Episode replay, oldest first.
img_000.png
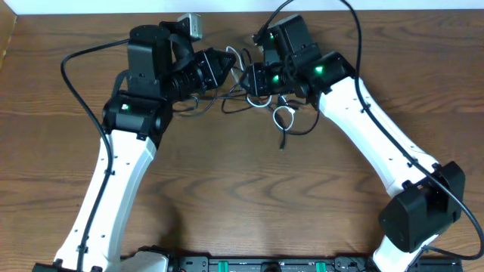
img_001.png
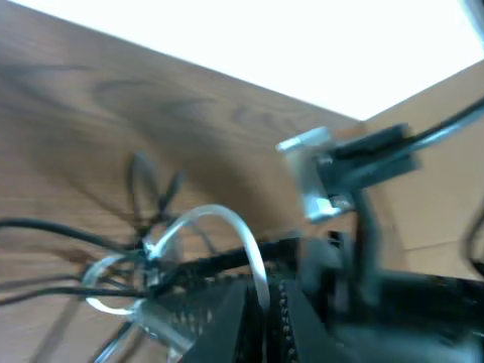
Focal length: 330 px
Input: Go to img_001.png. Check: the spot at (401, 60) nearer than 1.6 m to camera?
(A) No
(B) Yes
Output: B
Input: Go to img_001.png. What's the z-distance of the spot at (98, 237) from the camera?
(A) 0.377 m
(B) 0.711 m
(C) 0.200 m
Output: A
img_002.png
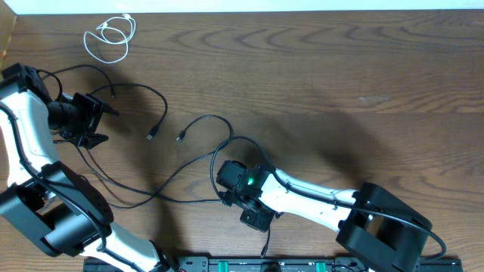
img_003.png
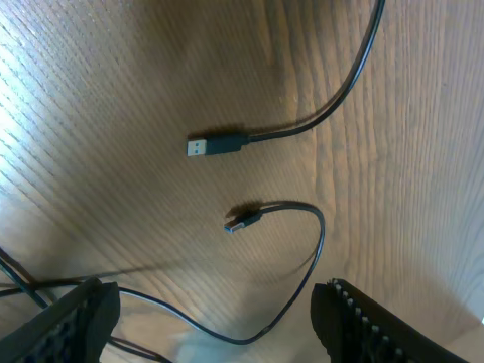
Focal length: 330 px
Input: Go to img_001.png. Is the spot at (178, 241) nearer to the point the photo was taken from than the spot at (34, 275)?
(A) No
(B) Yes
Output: A
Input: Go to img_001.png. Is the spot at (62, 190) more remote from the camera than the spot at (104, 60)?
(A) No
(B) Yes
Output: A
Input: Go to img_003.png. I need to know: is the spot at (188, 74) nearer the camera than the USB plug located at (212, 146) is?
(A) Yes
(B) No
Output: A
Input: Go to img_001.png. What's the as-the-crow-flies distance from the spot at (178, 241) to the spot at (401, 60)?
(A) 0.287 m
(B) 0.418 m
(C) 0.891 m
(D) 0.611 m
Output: D
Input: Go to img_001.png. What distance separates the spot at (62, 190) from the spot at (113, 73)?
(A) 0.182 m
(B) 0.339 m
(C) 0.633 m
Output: A
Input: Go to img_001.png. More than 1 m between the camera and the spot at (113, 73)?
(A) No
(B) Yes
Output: A
